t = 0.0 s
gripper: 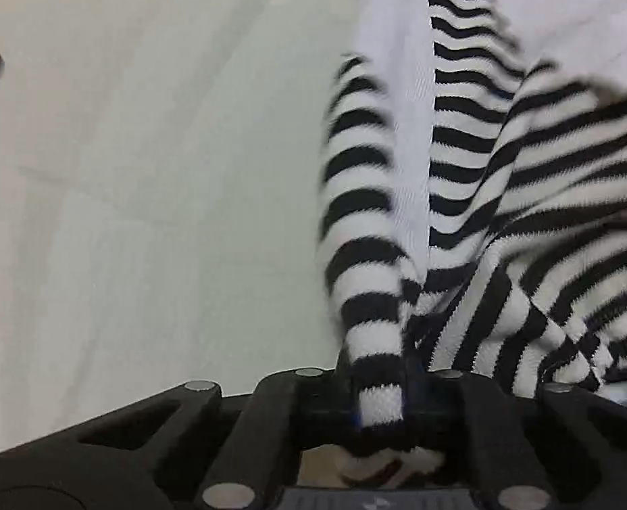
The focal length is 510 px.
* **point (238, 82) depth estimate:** 264 mm
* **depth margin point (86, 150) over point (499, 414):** 181 mm
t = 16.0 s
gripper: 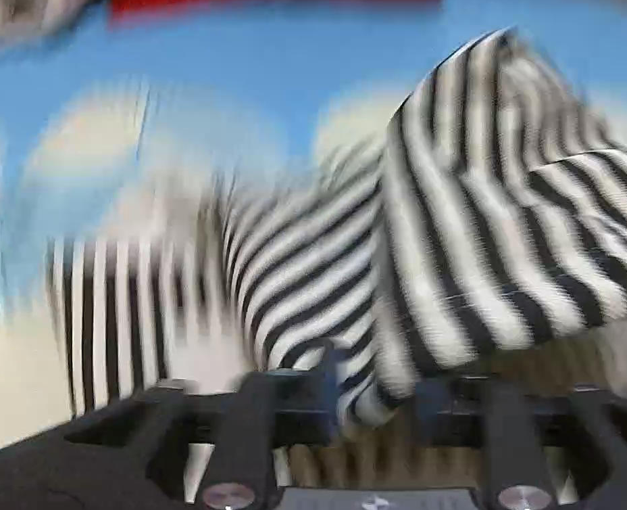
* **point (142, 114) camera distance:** 498 mm
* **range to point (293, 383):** 103 mm
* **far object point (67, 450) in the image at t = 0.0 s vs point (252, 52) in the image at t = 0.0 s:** point (252, 52) in the image at t = 0.0 s
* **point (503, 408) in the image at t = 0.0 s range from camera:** 85 mm
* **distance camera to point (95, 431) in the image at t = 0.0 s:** 80 mm
